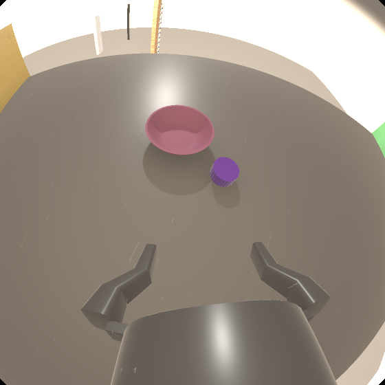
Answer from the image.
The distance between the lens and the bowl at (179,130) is 25.6 cm.
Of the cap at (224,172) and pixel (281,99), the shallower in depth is the cap at (224,172).
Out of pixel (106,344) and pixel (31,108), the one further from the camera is pixel (31,108).
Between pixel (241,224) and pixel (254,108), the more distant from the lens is pixel (254,108).
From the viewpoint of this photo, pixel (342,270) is 21.7 cm away.
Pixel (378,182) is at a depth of 39.4 cm.
